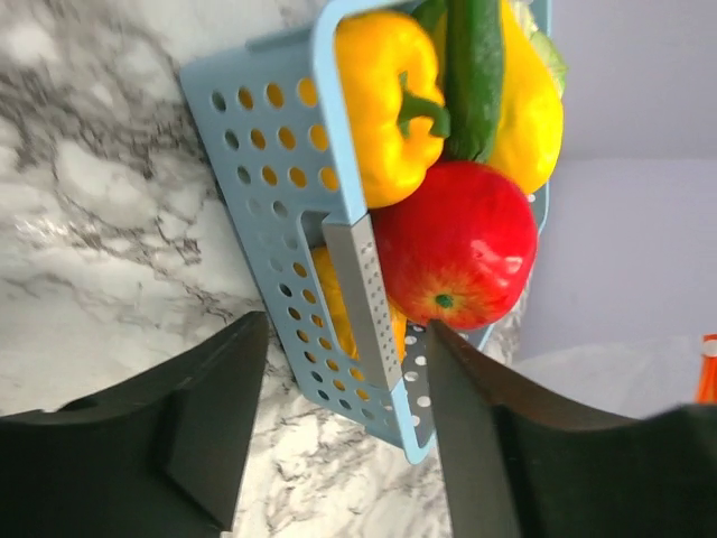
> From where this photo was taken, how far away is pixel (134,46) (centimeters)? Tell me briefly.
Pixel (134,46) sits 16.2 cm from the camera.
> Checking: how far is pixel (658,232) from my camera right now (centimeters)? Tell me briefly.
Seen from the camera, pixel (658,232) lies at a depth of 72.0 cm.
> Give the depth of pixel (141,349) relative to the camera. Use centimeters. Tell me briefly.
Pixel (141,349) appears at a camera distance of 18.0 cm.
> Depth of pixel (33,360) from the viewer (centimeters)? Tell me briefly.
Along the camera's viewing axis, pixel (33,360) is 14.7 cm out.
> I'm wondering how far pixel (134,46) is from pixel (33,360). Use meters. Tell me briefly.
The distance separating pixel (33,360) and pixel (134,46) is roughly 0.118 m.
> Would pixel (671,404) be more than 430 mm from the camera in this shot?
yes
